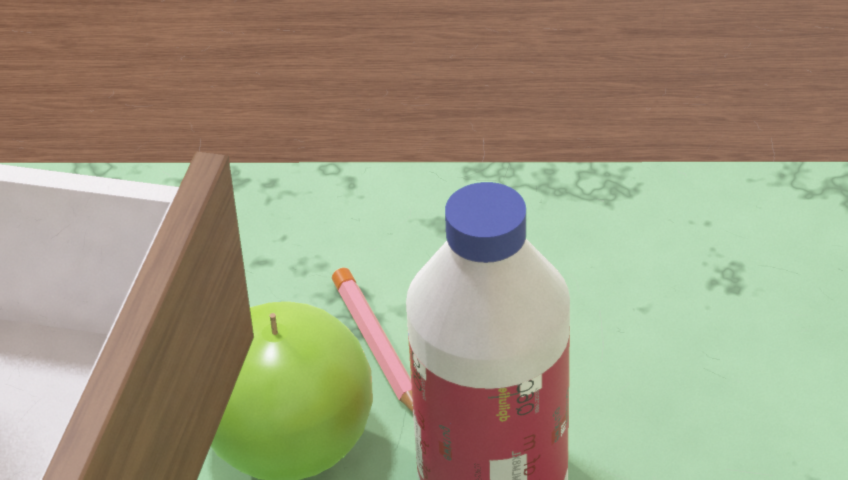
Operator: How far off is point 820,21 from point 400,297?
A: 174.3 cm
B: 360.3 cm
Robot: A: 174.3 cm
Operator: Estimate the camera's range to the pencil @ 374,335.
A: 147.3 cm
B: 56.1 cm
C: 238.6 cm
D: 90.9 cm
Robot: D: 90.9 cm
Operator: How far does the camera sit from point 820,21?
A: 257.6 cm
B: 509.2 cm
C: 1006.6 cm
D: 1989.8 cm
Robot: A: 257.6 cm
